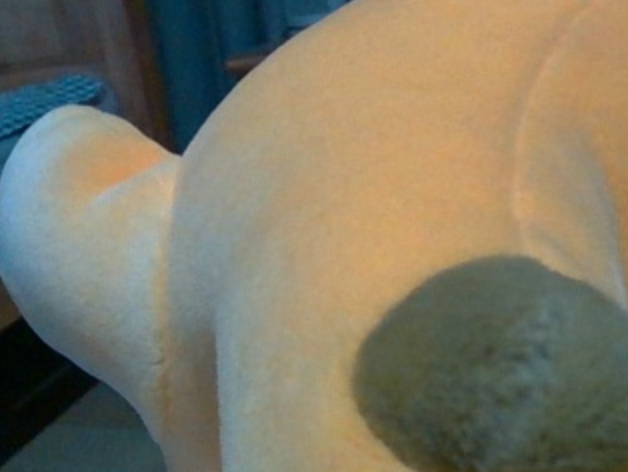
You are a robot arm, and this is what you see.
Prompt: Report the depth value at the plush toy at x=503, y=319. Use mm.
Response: 63 millimetres

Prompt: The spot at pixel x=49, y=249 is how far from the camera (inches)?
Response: 5.4 inches

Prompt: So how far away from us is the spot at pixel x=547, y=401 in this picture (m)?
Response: 0.058 metres

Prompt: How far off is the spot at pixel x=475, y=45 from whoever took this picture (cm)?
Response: 10.5 centimetres

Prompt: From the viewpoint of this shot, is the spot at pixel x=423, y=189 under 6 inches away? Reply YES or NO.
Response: YES

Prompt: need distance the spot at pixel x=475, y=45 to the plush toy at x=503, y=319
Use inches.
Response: 2.1 inches

